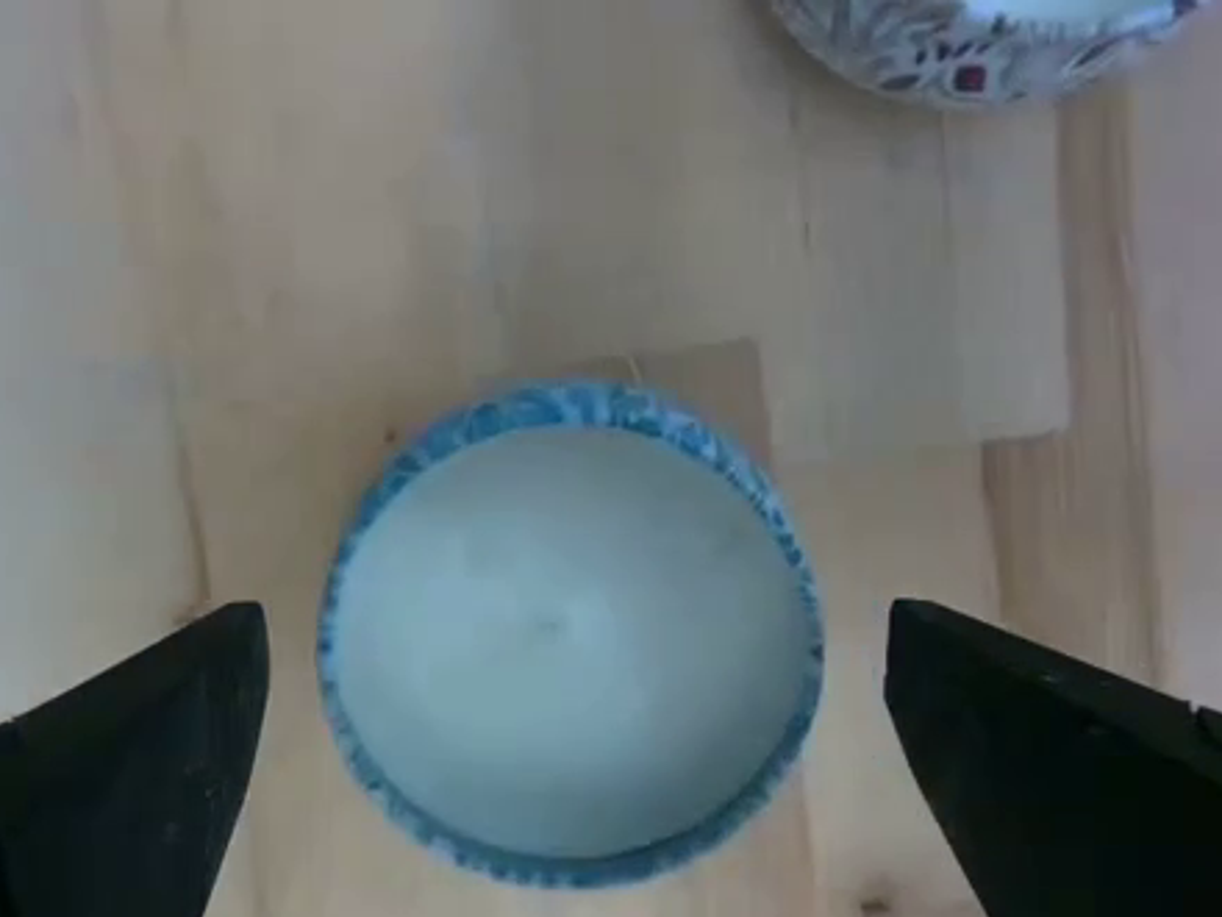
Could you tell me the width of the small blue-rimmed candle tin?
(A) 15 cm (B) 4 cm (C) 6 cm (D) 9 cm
(C) 6 cm
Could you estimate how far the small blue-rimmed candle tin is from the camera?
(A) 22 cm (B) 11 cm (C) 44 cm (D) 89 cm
(B) 11 cm
